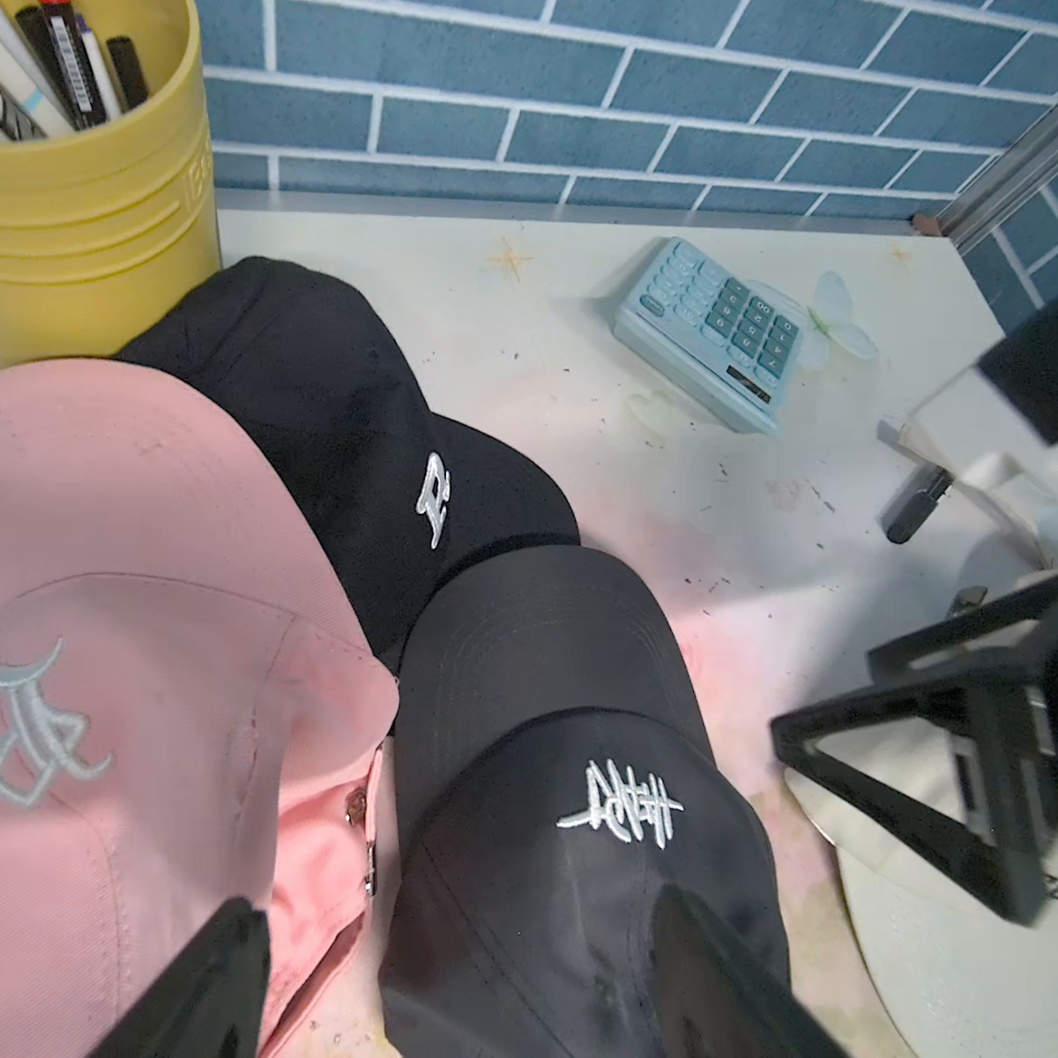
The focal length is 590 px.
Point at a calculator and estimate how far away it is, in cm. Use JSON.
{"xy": [716, 328], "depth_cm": 40.1}
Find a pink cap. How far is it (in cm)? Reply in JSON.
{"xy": [163, 711], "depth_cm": 17.5}
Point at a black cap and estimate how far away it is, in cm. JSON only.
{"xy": [416, 494], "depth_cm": 24.8}
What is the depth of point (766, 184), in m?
0.51
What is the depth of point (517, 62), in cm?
36.2
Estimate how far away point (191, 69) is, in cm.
18.9
